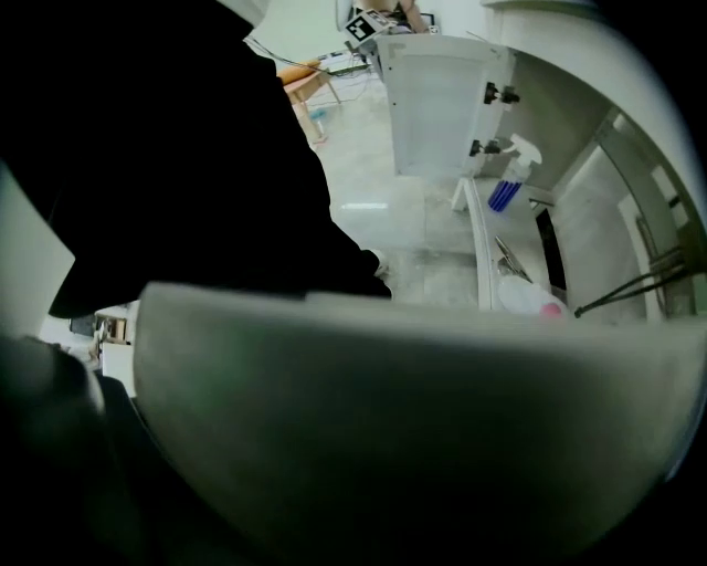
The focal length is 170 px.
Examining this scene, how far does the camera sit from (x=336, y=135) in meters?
1.09

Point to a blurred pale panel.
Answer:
[387, 420]

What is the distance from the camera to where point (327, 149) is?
104.5 centimetres

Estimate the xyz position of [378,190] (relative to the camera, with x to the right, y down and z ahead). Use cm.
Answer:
(14.8, -50.7, 81.9)

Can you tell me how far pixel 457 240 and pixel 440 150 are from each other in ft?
1.25

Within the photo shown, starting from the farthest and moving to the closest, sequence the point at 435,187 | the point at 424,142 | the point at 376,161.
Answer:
the point at 376,161, the point at 435,187, the point at 424,142

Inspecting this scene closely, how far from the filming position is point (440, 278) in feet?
2.07

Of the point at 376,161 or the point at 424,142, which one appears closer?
the point at 424,142

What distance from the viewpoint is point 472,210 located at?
46.4 cm

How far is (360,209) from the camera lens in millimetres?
813

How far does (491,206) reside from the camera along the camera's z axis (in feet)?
1.35

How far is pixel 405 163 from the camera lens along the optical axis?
0.51 metres

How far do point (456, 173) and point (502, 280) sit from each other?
0.40 meters

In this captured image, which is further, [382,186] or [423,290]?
[382,186]

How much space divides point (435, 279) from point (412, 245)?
176 millimetres

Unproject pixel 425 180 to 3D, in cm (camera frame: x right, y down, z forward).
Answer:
(40.2, -55.9, 76.5)

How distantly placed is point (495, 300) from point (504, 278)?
67 millimetres

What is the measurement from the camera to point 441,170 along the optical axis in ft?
1.59
